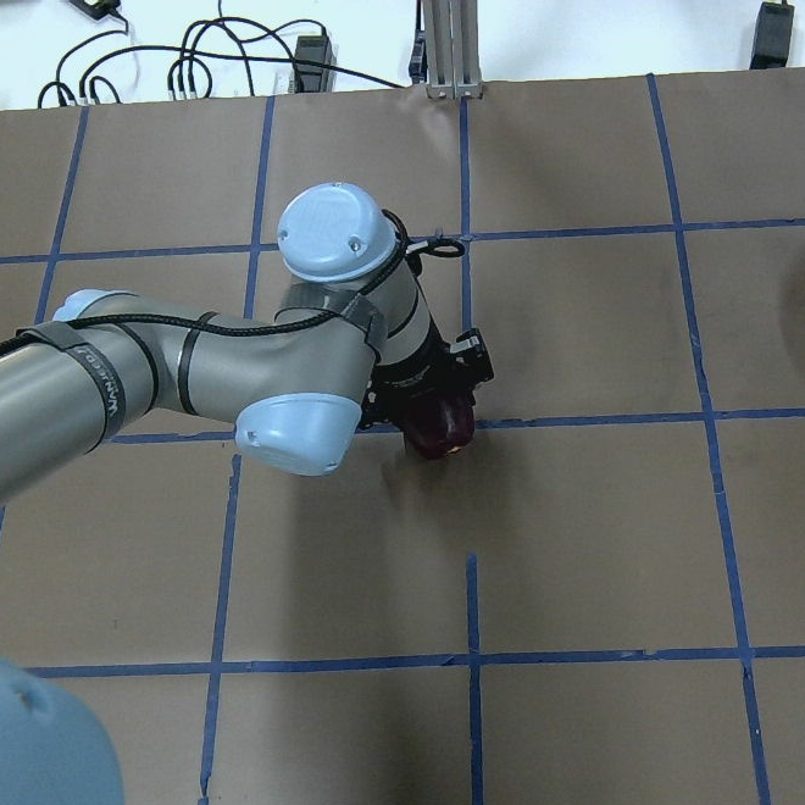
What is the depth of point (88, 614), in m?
0.825
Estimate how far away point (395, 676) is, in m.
0.780
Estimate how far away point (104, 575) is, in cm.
83.6
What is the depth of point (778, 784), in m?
0.730
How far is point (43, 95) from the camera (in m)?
1.189
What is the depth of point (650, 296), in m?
0.939
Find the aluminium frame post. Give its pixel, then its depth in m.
(451, 27), 0.972 m
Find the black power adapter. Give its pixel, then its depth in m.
(307, 78), 1.169 m
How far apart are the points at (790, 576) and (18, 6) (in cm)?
135.8
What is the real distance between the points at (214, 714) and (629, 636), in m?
0.387
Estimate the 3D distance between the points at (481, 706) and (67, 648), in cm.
39.5
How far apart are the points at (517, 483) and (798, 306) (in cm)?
36.5
